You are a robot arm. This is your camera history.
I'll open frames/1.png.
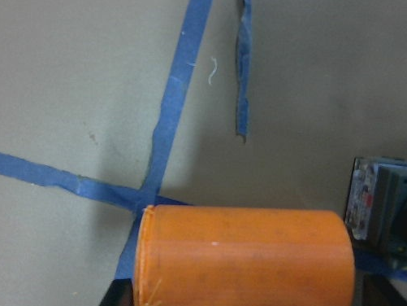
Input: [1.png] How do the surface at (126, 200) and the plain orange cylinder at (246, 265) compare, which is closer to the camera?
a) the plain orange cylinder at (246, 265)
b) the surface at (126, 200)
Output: a)
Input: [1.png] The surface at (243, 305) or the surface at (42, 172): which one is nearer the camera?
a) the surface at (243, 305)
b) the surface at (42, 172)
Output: a)
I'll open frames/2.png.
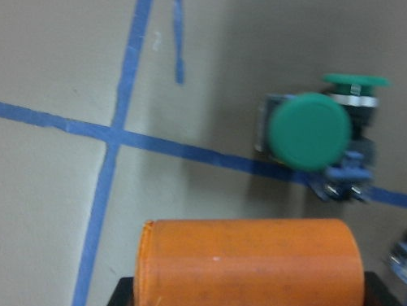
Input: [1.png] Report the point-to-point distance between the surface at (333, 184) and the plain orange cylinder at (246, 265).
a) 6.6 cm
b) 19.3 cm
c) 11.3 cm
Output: a)
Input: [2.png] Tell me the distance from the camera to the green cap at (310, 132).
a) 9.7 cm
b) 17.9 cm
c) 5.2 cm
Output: b)
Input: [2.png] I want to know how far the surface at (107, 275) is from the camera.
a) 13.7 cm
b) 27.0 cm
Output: b)
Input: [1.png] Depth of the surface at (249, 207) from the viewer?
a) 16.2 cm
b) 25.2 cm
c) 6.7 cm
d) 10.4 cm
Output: a)
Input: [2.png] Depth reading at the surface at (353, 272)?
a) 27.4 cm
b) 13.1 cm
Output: b)
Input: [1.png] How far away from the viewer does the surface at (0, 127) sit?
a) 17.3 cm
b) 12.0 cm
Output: a)
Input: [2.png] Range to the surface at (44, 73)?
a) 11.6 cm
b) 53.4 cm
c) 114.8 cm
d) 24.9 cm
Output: d)
